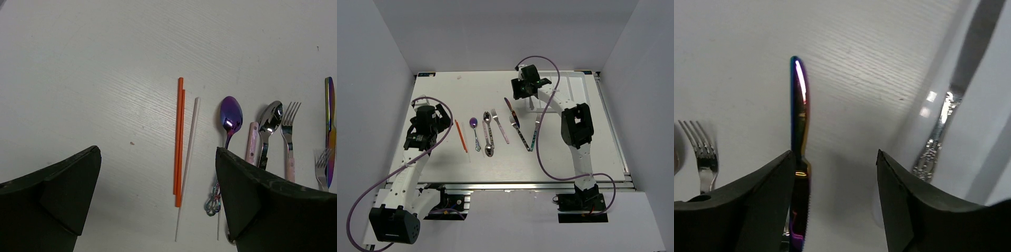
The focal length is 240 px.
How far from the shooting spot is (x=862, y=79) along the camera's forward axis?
21.6 centimetres

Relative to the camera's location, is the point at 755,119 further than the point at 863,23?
Yes

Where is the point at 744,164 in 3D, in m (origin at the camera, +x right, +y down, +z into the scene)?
(-0.100, 0.039, 0.240)

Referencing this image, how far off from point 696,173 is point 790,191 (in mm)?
169

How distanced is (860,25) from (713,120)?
17.1 centimetres

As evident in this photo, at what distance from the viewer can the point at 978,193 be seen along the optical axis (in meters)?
0.212

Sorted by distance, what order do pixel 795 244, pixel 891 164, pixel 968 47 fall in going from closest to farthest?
pixel 891 164 → pixel 968 47 → pixel 795 244

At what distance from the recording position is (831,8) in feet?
0.694

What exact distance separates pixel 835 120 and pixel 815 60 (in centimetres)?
5.9

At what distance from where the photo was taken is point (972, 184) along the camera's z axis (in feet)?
0.695

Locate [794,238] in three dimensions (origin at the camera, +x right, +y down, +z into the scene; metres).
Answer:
(-0.050, 0.116, 0.242)

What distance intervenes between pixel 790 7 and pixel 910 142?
16.4 cm

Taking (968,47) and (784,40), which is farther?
(784,40)

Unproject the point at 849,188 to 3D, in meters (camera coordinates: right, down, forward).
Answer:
(0.007, 0.061, 0.229)

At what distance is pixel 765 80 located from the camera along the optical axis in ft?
0.745

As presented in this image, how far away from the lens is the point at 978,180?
8.29 inches

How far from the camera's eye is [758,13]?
0.220 m

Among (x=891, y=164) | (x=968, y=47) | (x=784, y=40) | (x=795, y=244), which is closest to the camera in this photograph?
(x=891, y=164)

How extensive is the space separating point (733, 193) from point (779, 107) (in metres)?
0.157

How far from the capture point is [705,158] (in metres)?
0.243

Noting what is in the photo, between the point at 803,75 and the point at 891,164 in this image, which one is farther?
the point at 803,75

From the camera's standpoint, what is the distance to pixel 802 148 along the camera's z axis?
230mm

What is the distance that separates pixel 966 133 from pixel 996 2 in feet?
0.363
